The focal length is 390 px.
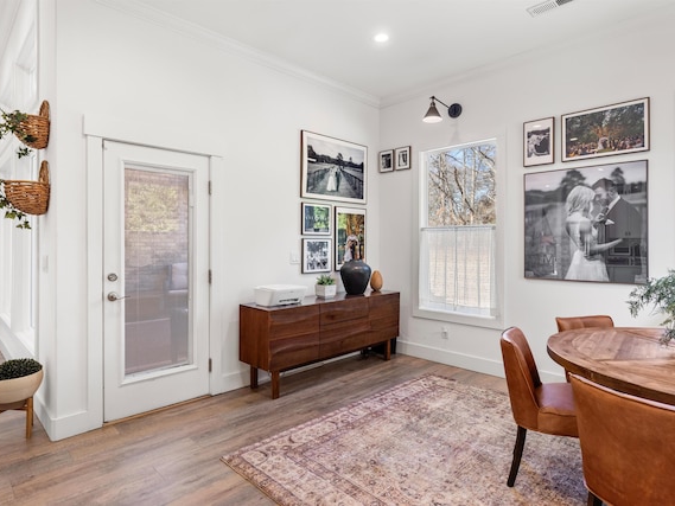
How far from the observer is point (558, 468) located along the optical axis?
7.64 feet

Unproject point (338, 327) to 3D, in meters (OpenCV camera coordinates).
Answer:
(0.01, 0.74, 3.88)

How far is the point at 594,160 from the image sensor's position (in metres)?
3.44

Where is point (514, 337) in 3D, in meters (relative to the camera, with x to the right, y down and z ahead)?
(0.99, 0.47, 2.21)

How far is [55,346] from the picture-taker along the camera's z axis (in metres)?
2.67

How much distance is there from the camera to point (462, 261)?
4.36 metres

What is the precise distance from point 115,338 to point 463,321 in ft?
10.9

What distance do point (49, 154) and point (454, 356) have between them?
4133 millimetres

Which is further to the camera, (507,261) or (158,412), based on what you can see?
(507,261)

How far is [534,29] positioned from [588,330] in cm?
259

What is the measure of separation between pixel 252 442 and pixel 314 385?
1164 millimetres

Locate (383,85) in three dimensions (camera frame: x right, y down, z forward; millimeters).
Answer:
(541, -1966, 4619)

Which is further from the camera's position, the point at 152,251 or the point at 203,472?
the point at 152,251

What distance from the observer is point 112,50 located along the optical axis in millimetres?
2896

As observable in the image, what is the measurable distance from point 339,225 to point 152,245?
213cm

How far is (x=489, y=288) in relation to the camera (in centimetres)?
415

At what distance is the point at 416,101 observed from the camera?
4.71 meters

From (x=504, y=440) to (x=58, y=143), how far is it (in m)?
3.64

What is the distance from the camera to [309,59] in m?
3.97

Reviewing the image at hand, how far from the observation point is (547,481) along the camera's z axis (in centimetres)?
220

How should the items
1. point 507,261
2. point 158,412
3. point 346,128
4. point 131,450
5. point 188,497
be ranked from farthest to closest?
1. point 346,128
2. point 507,261
3. point 158,412
4. point 131,450
5. point 188,497

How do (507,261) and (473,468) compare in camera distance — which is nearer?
(473,468)

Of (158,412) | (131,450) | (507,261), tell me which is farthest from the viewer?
(507,261)
